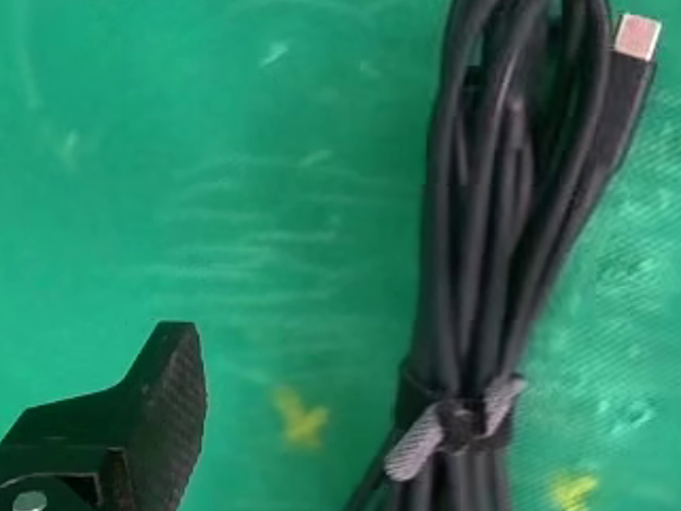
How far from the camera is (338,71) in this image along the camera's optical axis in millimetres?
205

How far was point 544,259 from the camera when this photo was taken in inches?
7.75

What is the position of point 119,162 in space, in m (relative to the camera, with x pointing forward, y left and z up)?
(0.216, 0.049, 0.021)

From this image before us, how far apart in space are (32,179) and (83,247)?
1.9 cm

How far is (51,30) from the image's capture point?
0.212m

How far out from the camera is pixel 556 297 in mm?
215

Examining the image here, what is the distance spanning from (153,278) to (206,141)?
35mm

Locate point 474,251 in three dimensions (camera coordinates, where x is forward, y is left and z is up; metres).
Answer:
(0.193, -0.028, 0.001)

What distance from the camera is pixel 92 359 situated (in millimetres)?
229

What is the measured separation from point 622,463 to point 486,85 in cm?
10.2

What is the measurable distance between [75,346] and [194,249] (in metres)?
0.039

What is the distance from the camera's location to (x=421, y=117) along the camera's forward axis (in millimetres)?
206

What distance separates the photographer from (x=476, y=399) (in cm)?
20.3

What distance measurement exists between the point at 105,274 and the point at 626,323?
12.3 centimetres

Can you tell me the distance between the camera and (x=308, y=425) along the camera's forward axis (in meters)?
0.228

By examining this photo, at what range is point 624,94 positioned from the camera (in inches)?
7.45

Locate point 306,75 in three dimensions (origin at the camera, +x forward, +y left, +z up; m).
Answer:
(0.206, 0.007, 0.039)

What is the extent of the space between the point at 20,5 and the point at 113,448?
0.127 metres
